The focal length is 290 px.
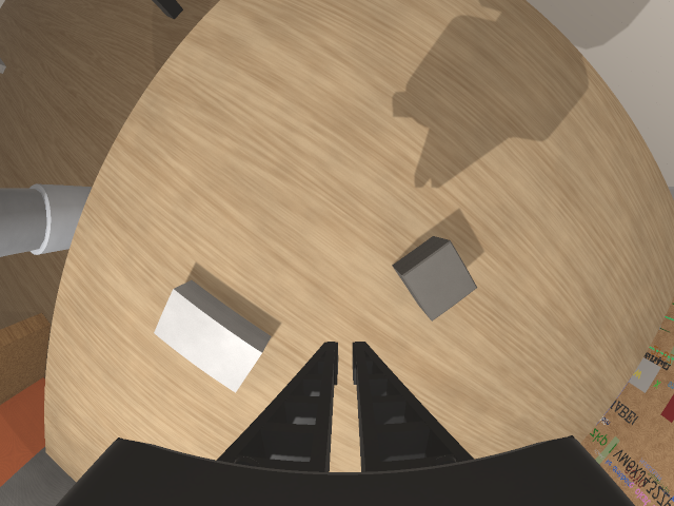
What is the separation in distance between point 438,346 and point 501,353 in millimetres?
76

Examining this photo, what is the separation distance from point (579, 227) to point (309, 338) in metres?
0.306

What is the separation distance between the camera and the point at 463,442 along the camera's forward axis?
27.5 centimetres

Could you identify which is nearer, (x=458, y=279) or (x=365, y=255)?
(x=458, y=279)

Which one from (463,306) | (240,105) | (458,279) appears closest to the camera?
(458,279)

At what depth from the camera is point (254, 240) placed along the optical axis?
0.808ft

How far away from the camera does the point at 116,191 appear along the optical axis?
0.241m

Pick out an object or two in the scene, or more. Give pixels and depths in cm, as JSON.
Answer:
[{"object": "block", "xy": [435, 276], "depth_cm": 20.4}]

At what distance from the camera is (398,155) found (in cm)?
23.5

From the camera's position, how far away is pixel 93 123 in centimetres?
94.5

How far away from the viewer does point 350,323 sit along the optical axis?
25.5cm

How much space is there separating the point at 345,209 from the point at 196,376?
228 millimetres

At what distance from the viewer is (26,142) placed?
946mm

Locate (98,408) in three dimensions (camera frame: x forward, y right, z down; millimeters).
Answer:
(280, -341, 222)

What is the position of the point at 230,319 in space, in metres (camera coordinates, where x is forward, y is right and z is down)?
(0.237, -0.092, 0.057)

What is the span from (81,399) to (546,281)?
2.043ft

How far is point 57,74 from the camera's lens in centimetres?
89.5
